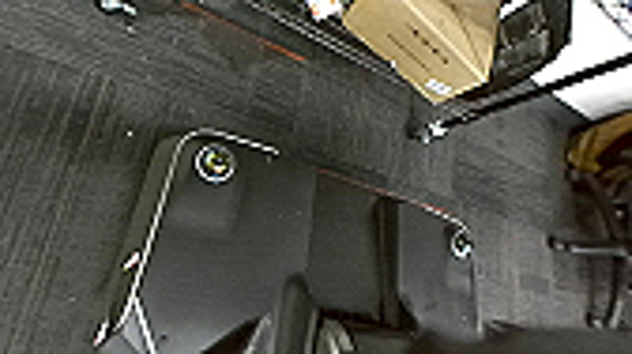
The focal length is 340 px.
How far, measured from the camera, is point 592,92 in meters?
1.363

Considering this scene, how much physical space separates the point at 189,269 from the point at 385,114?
2.520ft

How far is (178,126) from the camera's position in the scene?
0.724 meters

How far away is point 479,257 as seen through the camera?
1.121 meters

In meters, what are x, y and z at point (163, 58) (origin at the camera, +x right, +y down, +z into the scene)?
(-0.322, -0.279, 0.731)

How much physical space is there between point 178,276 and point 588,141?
171.2 cm

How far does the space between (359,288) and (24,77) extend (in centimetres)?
70.8

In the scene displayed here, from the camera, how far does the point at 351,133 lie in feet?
3.111

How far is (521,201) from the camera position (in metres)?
1.272

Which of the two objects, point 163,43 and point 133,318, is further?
point 163,43

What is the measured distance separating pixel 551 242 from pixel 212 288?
54.99 inches

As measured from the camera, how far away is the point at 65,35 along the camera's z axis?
0.647 meters

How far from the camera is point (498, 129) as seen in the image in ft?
4.157

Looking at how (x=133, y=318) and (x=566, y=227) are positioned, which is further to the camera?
(x=566, y=227)

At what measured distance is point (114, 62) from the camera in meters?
0.683

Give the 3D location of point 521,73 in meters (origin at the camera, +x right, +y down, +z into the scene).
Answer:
(0.474, -0.256, 0.760)

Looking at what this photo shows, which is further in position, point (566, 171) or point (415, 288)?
point (566, 171)

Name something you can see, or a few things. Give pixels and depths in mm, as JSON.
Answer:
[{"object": "dark carpet floor", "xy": [84, 141], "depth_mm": 634}, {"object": "cardboard box", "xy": [426, 39], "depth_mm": 673}]
